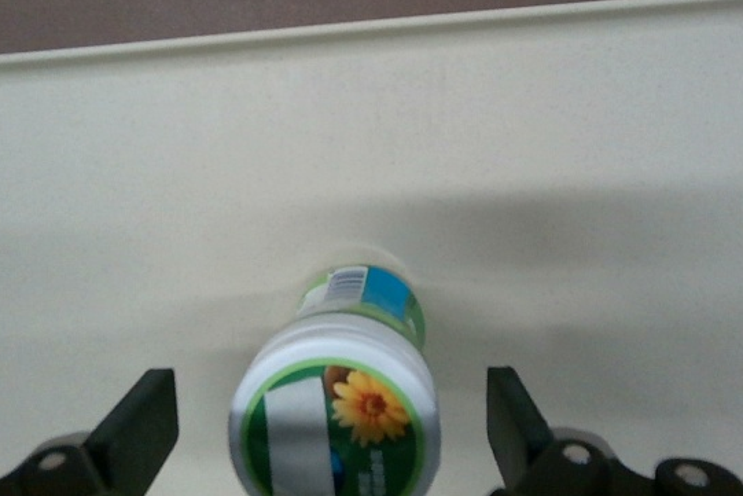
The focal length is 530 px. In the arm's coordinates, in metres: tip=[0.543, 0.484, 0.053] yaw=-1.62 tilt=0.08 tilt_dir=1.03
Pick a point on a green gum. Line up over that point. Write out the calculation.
Green gum: at (335, 418)
Going straight down, the gripper lands at: (334, 372)
Offset right in the picture ≈ 0.004 m
Offset up in the picture ≈ -0.002 m
Picture right, in the arm's axes = (cos(yaw), sin(yaw)) = (cos(-1.62), sin(-1.62)) = (-0.049, -0.999)
Picture up, in the arm's axes = (-sin(yaw), cos(yaw)) = (0.999, -0.049)
Move = offset right · picture right + offset up · picture up = 0.004 · (-0.049, -0.999) + (-0.002) · (0.999, -0.049) = (-0.002, -0.004) m
Goal = tip + move = (0.543, 0.484) + (-0.002, -0.004) = (0.541, 0.480) m
Length of the move = √((-0.002)² + (-0.004)²) = 0.004 m
Lined up already (within 0.02 m)? 0.004 < 0.02, so yes
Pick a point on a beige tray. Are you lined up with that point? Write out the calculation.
Beige tray: at (333, 133)
Going straight down, the gripper lands at: (334, 372)
Offset right in the picture ≈ -0.006 m
Offset up in the picture ≈ 0.071 m
Picture right, in the arm's axes = (cos(yaw), sin(yaw)) = (cos(-1.62), sin(-1.62)) = (-0.049, -0.999)
Picture up, in the arm's axes = (-sin(yaw), cos(yaw)) = (0.999, -0.049)
Move = offset right · picture right + offset up · picture up = -0.006 · (-0.049, -0.999) + 0.071 · (0.999, -0.049) = (0.071, 0.003) m
Goal = tip + move = (0.543, 0.484) + (0.071, 0.003) = (0.614, 0.487) m
Length of the move = √(0.071² + 0.003²) = 0.071 m
Lined up (within 0.02 m)? 0.071 ≥ 0.02, so no
